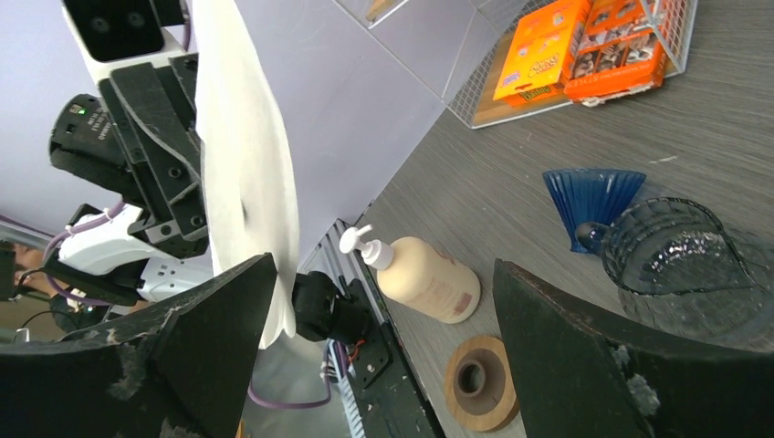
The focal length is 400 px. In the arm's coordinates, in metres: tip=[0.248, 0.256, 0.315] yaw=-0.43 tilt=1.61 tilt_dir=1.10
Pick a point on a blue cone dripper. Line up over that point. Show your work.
Blue cone dripper: at (592, 192)
Going straight down, the gripper lands at: (667, 426)
Gap right in the image ≈ 0.040 m, ignoring height (the point only appears left of the landing spot because of the viewpoint)
Gap up in the image ≈ 0.180 m
Image right, in the arm's axes = (cos(yaw), sin(yaw)) = (cos(-0.43), sin(-0.43)) = (0.909, -0.417)
Image up, in the arm's axes = (-sin(yaw), cos(yaw)) = (0.417, 0.909)
Move = gap right × image right + gap up × image up = 0.040 × (0.909, -0.417) + 0.180 × (0.417, 0.909) = (0.111, 0.147) m
Goal = tip + move = (0.248, 0.256) + (0.111, 0.147) = (0.359, 0.403) m
Distance to move = √(0.111² + 0.147²) = 0.184 m
Already lined up (within 0.02 m)? 0.184 ≥ 0.02, so no
